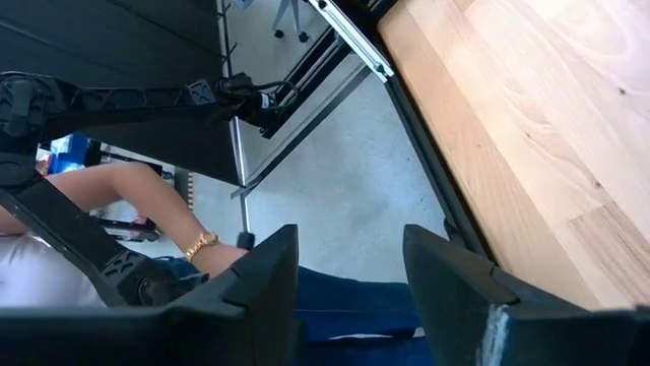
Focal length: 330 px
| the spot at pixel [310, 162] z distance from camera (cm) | 199.4 |
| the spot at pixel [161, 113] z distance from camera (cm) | 51.7 |
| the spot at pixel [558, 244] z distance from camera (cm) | 26.6 |
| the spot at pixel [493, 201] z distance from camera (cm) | 31.4 |
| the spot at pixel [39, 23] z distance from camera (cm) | 212.0 |
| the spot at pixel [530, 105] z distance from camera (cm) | 30.6 |
